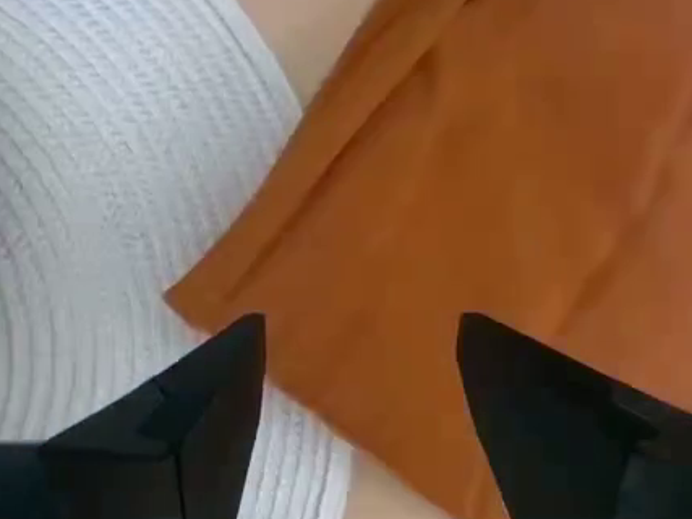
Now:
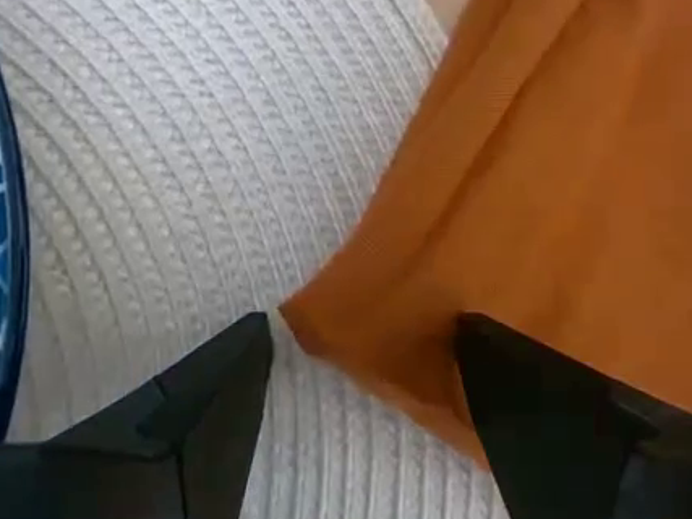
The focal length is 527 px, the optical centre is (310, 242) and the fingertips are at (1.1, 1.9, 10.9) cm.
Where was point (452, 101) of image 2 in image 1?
[296, 155]
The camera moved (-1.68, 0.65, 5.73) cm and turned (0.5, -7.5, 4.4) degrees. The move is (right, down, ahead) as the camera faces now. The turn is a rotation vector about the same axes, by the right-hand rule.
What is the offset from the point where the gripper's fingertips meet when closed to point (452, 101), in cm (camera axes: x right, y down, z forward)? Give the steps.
Match in image 1: (296, 155)
Lens distortion: small
With the camera's turn undone = (296, 155) rotated by (-0.5, 7.5, -4.4) degrees = (359, 158)
Parallax in x = 359 − 452 = -93 px
Pixels from centre = 359 − 310 = 49 px
Depth = (focal length × move right − pixels from centre × move ahead) / parallax = (527 × (-1.68) − 49 × 5.73) / (-93) = (-885.36 − 280.77) / (-93) = -1166.13 / (-93) = 12.5 cm
Right of the camera = (x − centre x) × depth / focal length = (452 − 310) × 12.5 / 527 = 3.4 cm
Down from the camera = (y − centre y) × depth / focal length = (101 − 242) × 12.5 / 527 = -3.3 cm
Offset = (right, down, depth) − fingertips = (3.4, -3.3, 12.5) − (1.1, 1.9, 10.9) = (2.3, -5.2, 1.6) cm
Is that point where the fingertips would close? no
